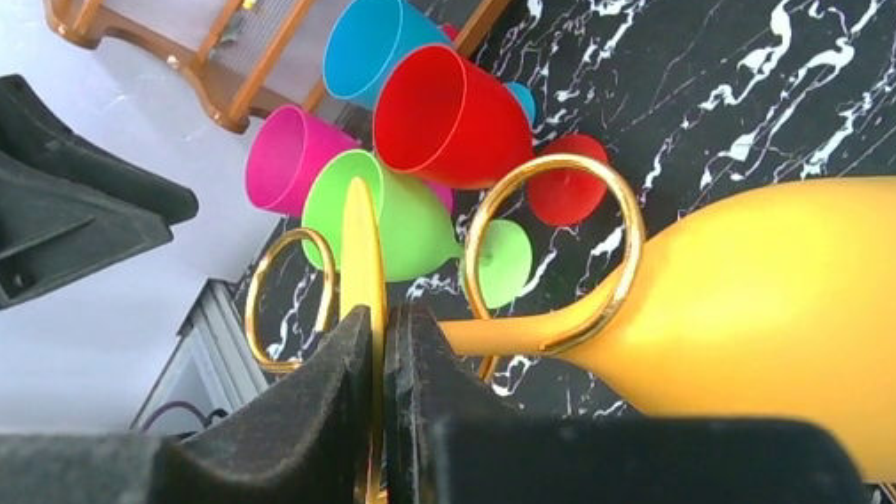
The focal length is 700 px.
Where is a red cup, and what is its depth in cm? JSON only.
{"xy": [419, 125], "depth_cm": 48.3}
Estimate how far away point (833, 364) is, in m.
0.147
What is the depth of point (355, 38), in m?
0.531
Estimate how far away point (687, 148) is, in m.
0.482
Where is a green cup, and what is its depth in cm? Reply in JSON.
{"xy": [416, 229], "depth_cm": 46.2}
